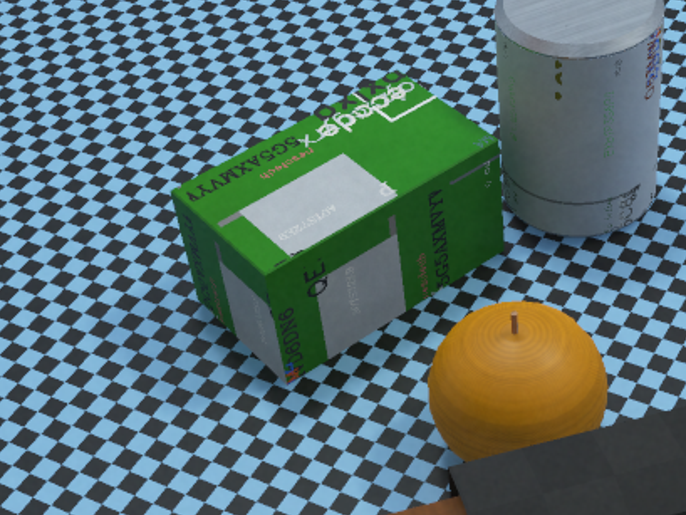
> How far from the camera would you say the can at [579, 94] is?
The scene depth at the can at [579, 94] is 0.631m.
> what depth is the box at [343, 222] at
The distance from the camera to the box at [343, 222] is 0.617m.
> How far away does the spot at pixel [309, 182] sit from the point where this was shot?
Looking through the camera, the spot at pixel [309, 182] is about 0.638m away.
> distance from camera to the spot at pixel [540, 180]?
From the viewpoint of this photo, the spot at pixel [540, 180] is 0.672m away.
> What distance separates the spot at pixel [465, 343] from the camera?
The spot at pixel [465, 343] is at a depth of 0.568m.
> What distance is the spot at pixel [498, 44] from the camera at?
The scene depth at the spot at pixel [498, 44] is 0.648m.
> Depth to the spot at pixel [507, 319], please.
The distance between the lens and the spot at pixel [507, 319] is 0.569m.
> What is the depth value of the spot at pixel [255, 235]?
The spot at pixel [255, 235] has a depth from the camera of 0.617m.
